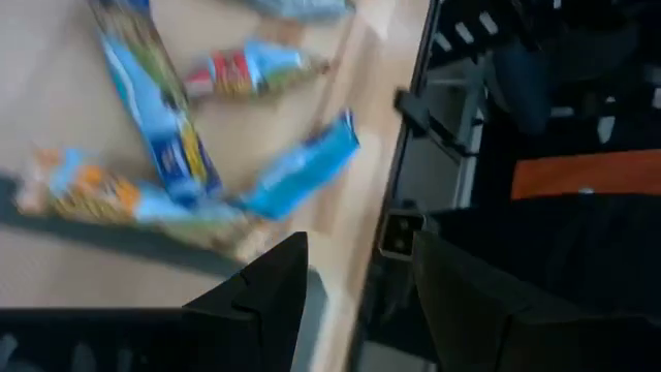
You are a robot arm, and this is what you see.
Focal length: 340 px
Which has the larger distance to the camera, point [354, 347] or point [555, 153]?
point [555, 153]
Ranking point [355, 352] and point [190, 260] by distance from the camera, which comes out farther?
point [355, 352]
Between point [167, 110] and point [471, 169], which is further from where the shot was taken?
point [471, 169]
Could you work out the distance between point [555, 153] and point [367, 20] (centimetres)?
167.7
please estimate depth for point [367, 20]
Answer in centimetres.
33.4
